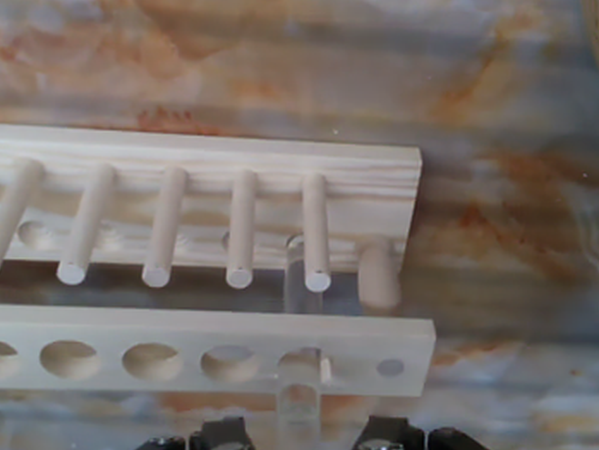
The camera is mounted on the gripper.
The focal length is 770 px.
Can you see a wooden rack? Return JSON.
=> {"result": true}
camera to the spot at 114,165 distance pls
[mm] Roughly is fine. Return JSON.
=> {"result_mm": 320}
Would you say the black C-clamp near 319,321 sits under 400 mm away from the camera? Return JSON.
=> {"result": null}
